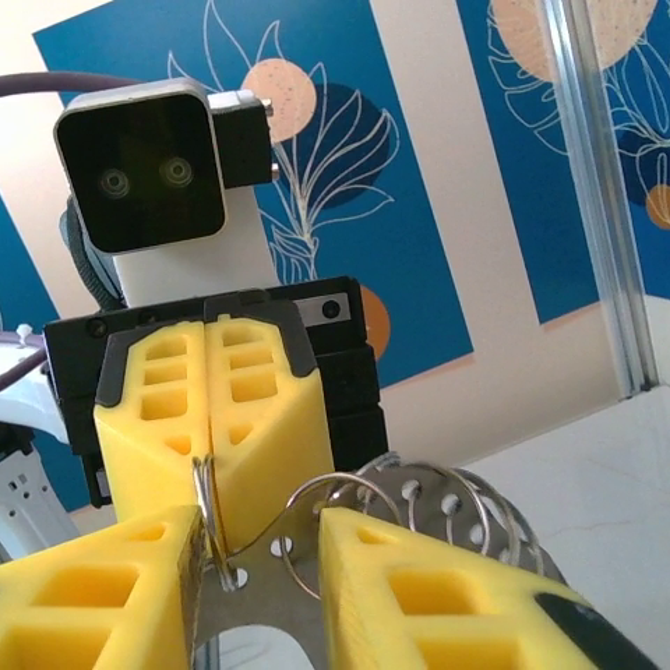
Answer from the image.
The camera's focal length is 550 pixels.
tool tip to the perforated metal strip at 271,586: 1.0 cm.
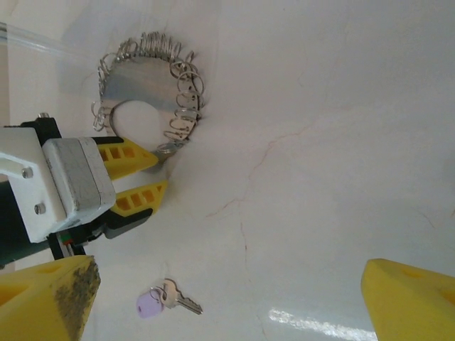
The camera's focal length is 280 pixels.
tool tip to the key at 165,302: 19.8 cm.
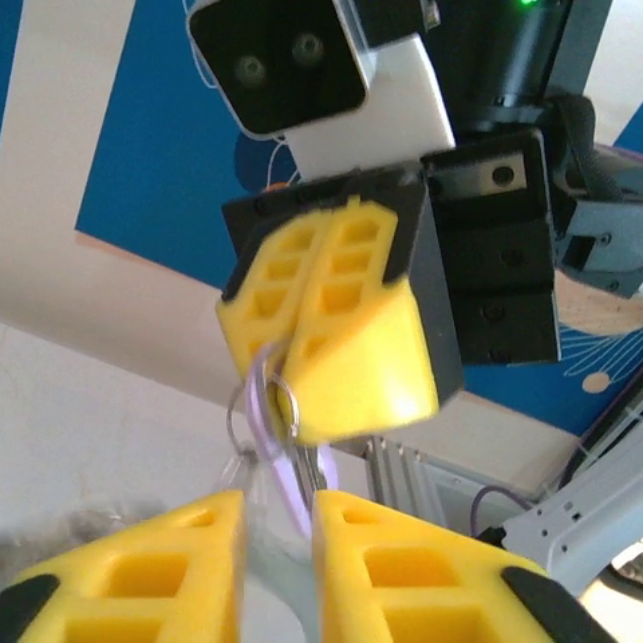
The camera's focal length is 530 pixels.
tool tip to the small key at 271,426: 2.0 cm.
